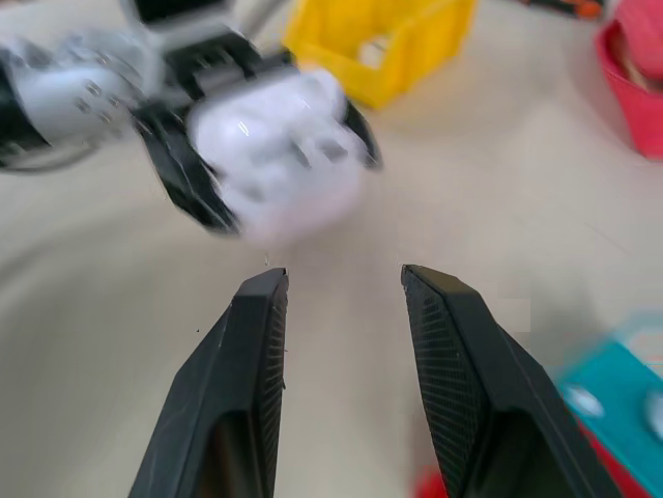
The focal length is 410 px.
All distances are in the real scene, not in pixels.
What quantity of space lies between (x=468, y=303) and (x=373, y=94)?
36.1cm

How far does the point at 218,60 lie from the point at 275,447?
18.0 cm

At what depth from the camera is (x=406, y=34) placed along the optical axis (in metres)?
0.355

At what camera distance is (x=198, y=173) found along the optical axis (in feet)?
0.522

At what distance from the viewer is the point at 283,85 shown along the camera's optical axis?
153 millimetres

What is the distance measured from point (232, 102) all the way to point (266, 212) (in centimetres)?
4.2

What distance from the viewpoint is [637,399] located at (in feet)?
0.688

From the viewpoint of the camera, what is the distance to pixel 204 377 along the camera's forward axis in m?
0.063

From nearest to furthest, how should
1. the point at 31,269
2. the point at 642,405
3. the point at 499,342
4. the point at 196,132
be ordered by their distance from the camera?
the point at 499,342 < the point at 196,132 < the point at 642,405 < the point at 31,269

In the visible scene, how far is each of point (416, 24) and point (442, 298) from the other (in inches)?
14.03

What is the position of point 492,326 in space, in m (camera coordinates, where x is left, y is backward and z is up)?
(-0.028, -0.069, -0.013)

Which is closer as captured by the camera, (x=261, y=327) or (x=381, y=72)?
(x=261, y=327)

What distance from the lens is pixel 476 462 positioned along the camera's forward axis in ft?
0.204

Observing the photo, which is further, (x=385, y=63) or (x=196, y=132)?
(x=385, y=63)

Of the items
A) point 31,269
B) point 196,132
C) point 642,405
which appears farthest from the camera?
point 31,269

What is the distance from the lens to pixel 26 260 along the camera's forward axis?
1.088 ft

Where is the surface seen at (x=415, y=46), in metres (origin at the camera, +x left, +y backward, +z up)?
(-0.085, -0.381, 0.191)

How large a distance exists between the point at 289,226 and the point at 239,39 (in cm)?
10.9

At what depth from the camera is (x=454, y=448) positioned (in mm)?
68

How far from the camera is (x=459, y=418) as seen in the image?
2.59 inches

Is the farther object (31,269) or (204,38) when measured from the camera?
(31,269)

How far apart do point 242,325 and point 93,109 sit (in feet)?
0.803

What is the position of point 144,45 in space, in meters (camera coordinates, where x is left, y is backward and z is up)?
(0.091, -0.202, 0.102)
